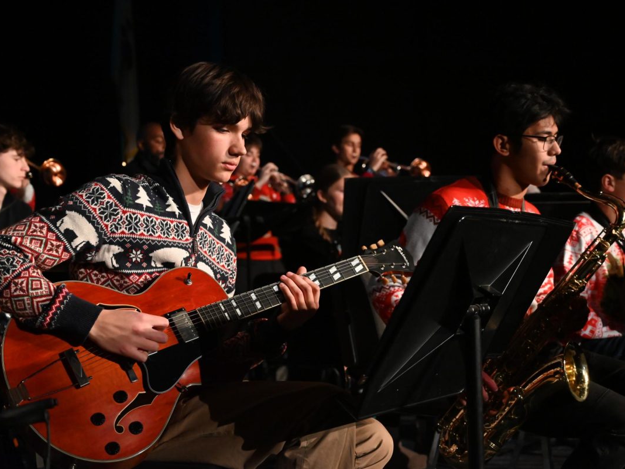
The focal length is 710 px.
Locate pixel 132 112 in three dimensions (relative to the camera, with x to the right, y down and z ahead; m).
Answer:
(-1.66, -1.12, 6.54)

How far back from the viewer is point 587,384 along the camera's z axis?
8.28 ft

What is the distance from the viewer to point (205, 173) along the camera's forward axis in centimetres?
223

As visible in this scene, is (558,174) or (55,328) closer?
(55,328)

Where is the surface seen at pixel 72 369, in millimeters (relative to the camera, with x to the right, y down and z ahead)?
(-634, 357, 1875)

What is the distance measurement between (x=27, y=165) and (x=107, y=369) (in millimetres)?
2877

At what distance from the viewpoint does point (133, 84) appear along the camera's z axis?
21.6 feet

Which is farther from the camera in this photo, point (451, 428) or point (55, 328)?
point (451, 428)

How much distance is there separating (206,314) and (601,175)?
89.0 inches

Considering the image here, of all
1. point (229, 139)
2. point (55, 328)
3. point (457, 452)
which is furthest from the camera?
point (457, 452)

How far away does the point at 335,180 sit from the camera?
16.9 ft

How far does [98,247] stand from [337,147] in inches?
188

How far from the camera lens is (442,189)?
9.18ft

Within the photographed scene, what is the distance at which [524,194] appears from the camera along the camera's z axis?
308 cm

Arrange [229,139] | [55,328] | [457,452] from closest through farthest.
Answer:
[55,328], [229,139], [457,452]

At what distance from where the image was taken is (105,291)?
200cm

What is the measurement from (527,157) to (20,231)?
1.95 metres

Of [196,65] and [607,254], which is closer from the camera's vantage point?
[196,65]

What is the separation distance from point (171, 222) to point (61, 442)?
27.0 inches

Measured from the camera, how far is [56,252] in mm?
1960

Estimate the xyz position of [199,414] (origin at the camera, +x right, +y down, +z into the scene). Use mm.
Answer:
(-322, 513, 2025)

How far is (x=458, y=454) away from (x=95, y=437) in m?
1.45

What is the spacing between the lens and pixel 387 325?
1626 millimetres
